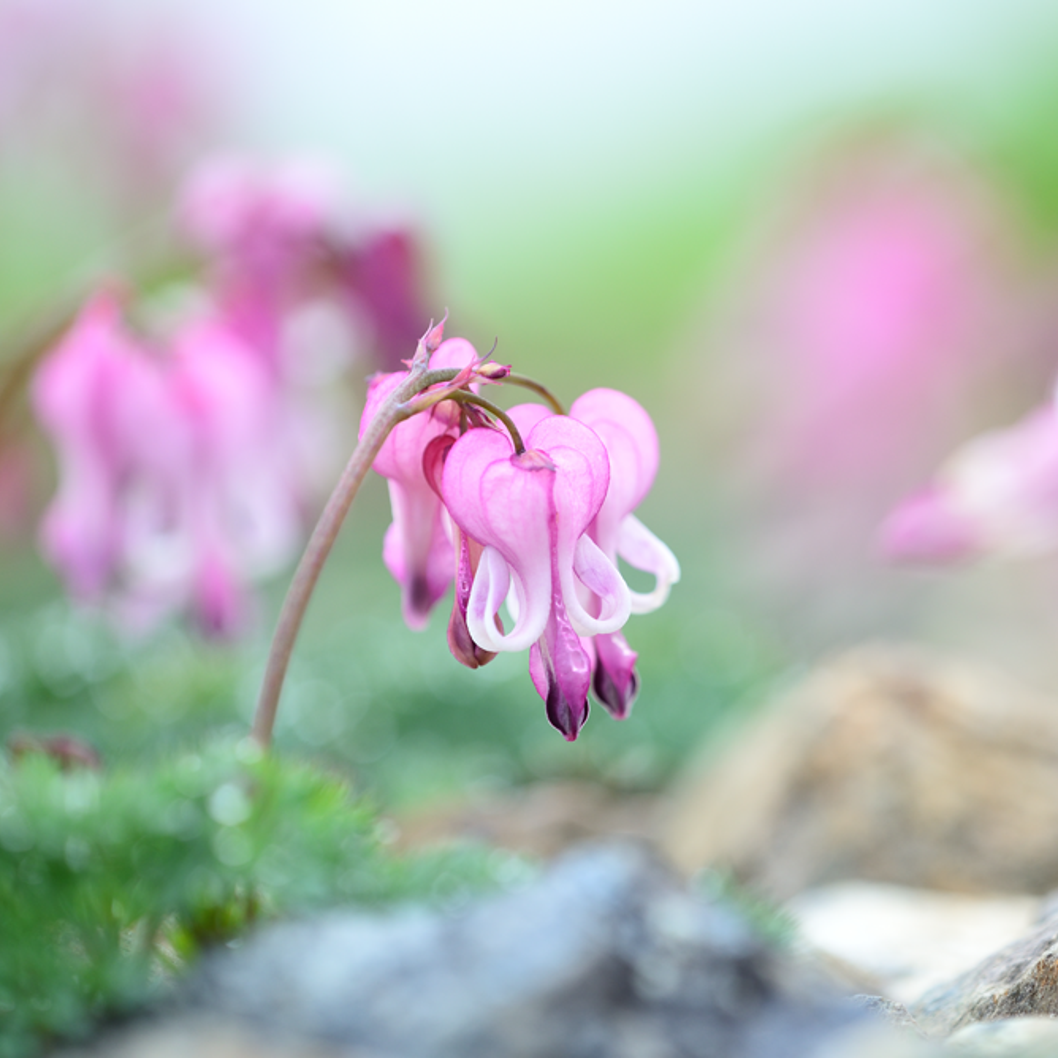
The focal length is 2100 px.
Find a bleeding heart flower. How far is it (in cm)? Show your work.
Pixel: (539, 551)
Edge pixels: (513, 415), (570, 738)
Span in pixels = sqrt((570 - 513)**2 + (738 - 415)**2) = 328 px
Physical span ~ 2.2 cm
Distance from the camera = focal length * physical span / span in pixels = 2100 * 2.2 / 328 = 14.1 cm
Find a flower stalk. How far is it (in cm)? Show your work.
Pixel: (331, 532)
Edge pixels: (252, 735), (420, 346)
Span in pixels = sqrt((420 - 252)**2 + (735 - 346)**2) = 424 px
Physical span ~ 2.9 cm
Distance from the camera = focal length * physical span / span in pixels = 2100 * 2.9 / 424 = 14.4 cm
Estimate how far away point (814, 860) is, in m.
0.24
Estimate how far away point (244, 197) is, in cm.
24.0
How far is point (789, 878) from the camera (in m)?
0.24
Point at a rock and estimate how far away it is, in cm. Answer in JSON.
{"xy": [894, 783], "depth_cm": 23.7}
